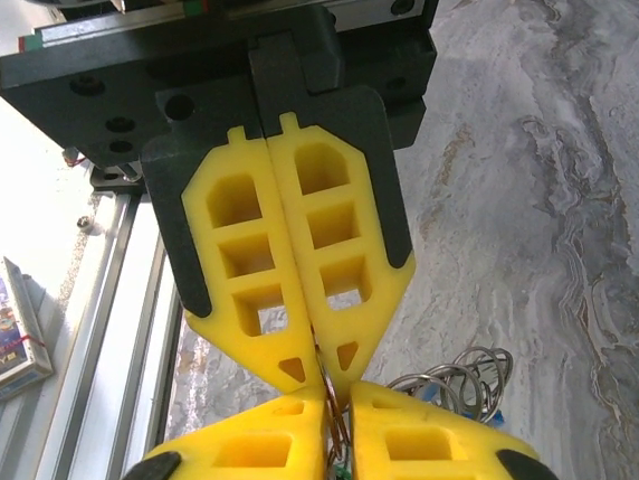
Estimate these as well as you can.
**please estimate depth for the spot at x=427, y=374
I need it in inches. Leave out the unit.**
9.9

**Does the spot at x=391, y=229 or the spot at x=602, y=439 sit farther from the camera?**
spot at x=602, y=439

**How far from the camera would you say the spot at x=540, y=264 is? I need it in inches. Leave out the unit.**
11.5

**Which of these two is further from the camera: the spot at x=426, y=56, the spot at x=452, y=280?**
spot at x=452, y=280

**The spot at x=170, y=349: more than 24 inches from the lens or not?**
no

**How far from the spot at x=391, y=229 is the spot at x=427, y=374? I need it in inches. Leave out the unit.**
7.2

